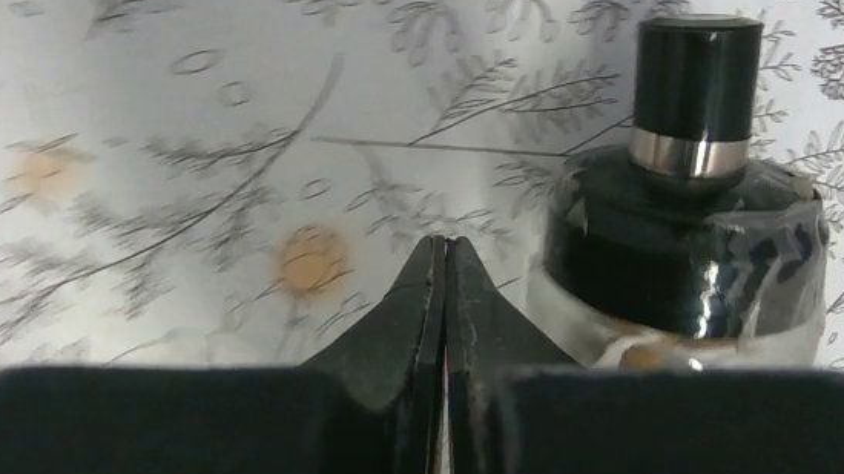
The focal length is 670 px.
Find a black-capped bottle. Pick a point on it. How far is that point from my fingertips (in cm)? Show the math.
Where the fingertips would meet: at (446, 243), depth ≈ 14.9 cm
Black-capped bottle: at (675, 284), depth ≈ 12.9 cm
Forward = object depth − fingertip depth = 12.9 − 14.9 = -2.0 cm
Right of the fingertips ≈ 4.5 cm
Down from the fingertips ≈ 0.6 cm
Total distance = √(forward² + right² + down²) = √((-2.0)² + 4.5² + 0.6²) = 5.0 cm
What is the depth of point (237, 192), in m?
0.17
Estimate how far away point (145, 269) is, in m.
0.17
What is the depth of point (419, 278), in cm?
10.9
